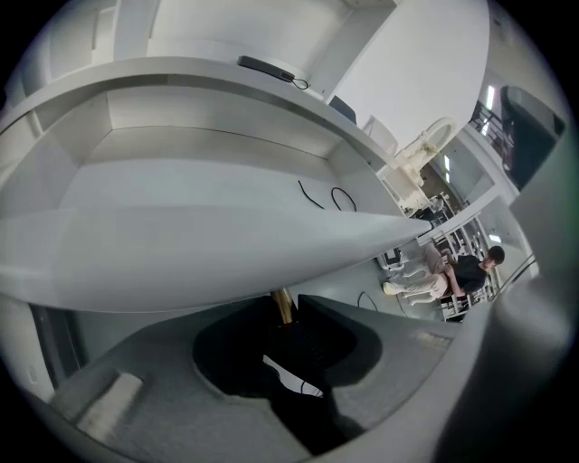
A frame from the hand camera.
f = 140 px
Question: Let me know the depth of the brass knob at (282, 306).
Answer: 95mm.

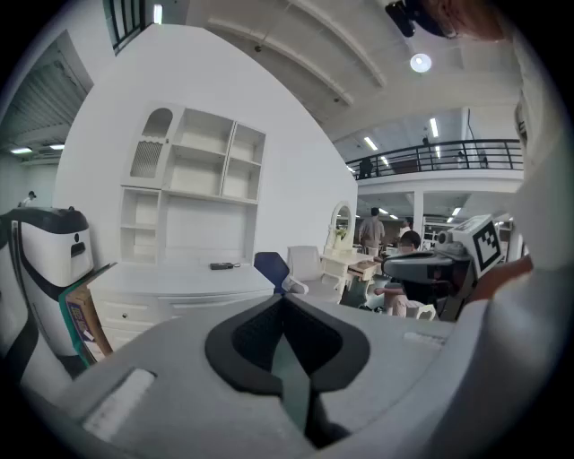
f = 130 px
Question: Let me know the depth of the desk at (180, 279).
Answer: 625mm.

